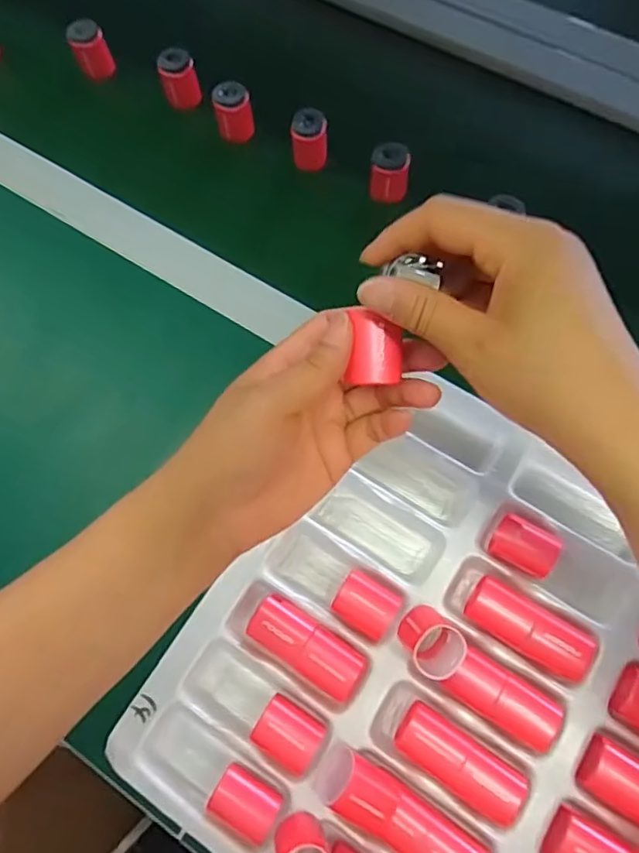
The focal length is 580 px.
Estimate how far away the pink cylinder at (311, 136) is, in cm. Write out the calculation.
Opposite edges: (308, 108), (310, 172)
Real size ≈ 5.6 cm
Apparent size = sqrt((310 - 308)^2 + (172 - 108)^2) = 64 px
Depth = focal length * real size / apparent size = 580 * 5.6 / 64 = 50.8 cm
